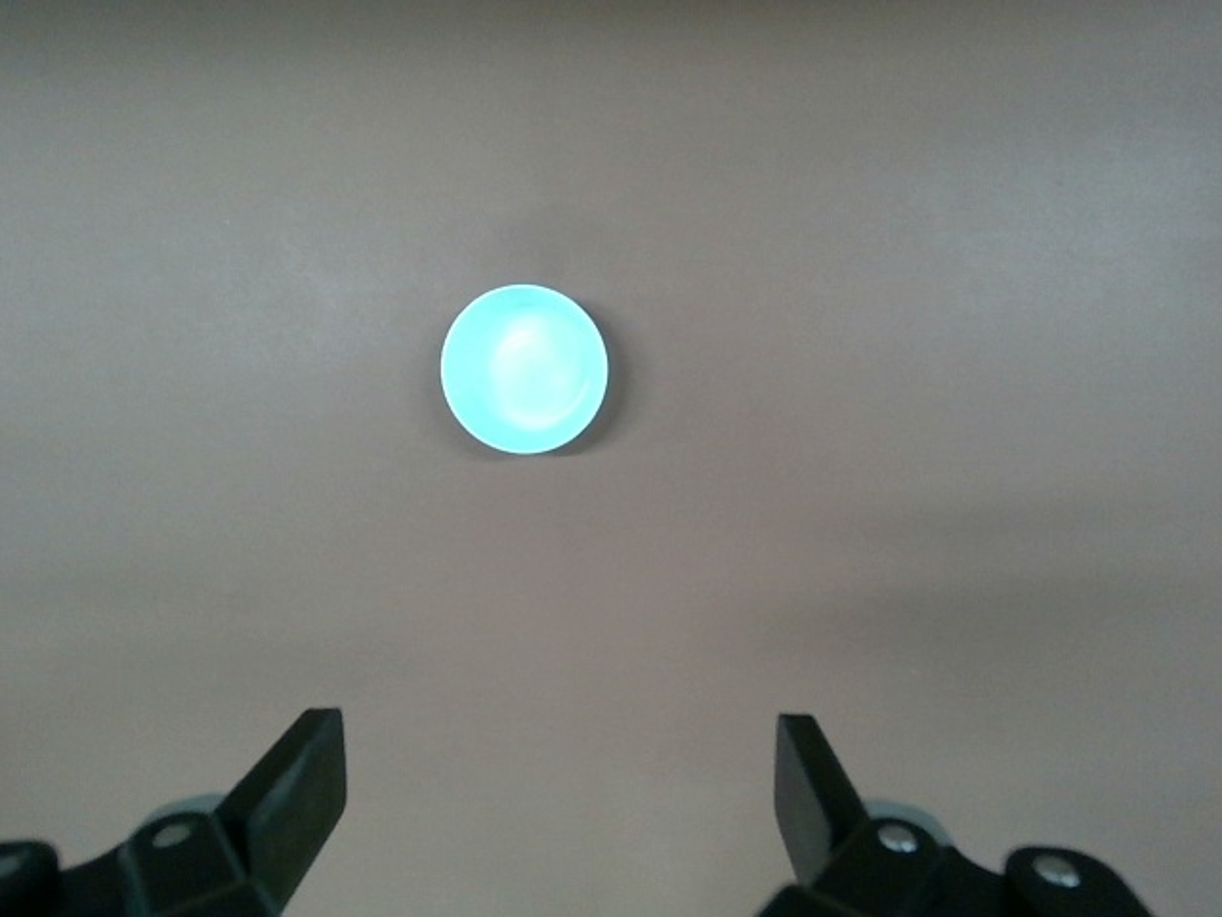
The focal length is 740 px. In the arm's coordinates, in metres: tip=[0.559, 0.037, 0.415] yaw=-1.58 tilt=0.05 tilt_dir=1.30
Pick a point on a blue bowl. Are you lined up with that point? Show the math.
Blue bowl: pixel (524, 352)
Spot straight below the gripper: (625, 483)
Error right in the picture ≈ -0.076 m
Error up in the picture ≈ 0.102 m
Picture right, in the arm's axes = (cos(yaw), sin(yaw)) = (cos(-1.58), sin(-1.58)) = (-0.009, -1.000)
Picture up, in the arm's axes = (-sin(yaw), cos(yaw)) = (1.000, -0.009)
Move = error right × picture right + error up × picture up = -0.076 × (-0.009, -1.000) + 0.102 × (1.000, -0.009) = (0.103, 0.075) m
New position = tip + move = (0.559, 0.037) + (0.103, 0.075) = (0.662, 0.112) m
Length of the move = √(0.103² + 0.075²) = 0.127 m
Lined up (within 0.02 m)? 0.127 ≥ 0.02, so no
